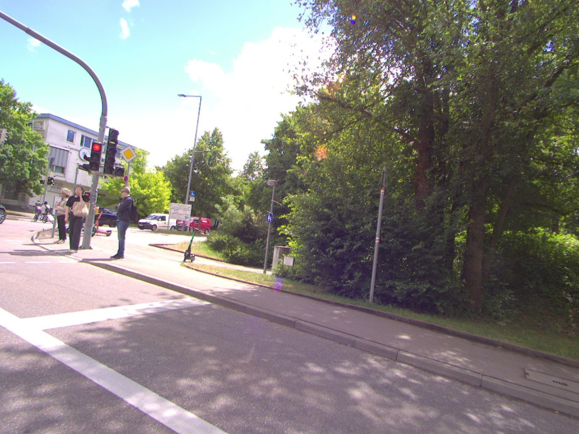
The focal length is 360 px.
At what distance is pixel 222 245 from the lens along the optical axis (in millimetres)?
20438

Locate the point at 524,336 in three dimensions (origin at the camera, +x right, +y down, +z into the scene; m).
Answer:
(4.60, 2.26, 6.98)

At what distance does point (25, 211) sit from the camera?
37.4 metres

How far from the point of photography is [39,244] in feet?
35.8

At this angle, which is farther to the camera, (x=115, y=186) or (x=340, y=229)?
(x=115, y=186)

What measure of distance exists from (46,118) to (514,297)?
150 feet

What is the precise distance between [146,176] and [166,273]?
41.1 metres

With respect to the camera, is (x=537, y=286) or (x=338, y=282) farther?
(x=537, y=286)

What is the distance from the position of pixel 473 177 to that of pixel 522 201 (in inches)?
72.3

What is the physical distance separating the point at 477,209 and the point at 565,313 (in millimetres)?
3921

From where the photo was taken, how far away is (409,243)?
8149 mm

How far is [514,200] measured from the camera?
10107 millimetres

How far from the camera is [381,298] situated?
8.74m

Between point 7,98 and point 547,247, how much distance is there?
3915 cm

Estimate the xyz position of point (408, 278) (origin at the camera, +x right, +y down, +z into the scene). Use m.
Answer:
(2.79, 1.39, 8.39)

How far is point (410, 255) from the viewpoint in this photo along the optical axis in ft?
27.0

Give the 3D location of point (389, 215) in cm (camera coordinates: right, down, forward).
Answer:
(252, -3, 901)

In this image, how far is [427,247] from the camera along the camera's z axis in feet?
27.6

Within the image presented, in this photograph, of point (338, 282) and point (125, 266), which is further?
point (338, 282)

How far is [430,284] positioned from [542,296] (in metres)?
4.91

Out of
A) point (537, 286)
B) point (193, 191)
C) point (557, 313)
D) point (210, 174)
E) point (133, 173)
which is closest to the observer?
point (557, 313)

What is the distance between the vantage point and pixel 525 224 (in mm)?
11232

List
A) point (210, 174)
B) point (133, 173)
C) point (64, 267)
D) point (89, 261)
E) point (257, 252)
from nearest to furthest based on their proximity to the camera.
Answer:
point (64, 267) < point (89, 261) < point (257, 252) < point (210, 174) < point (133, 173)
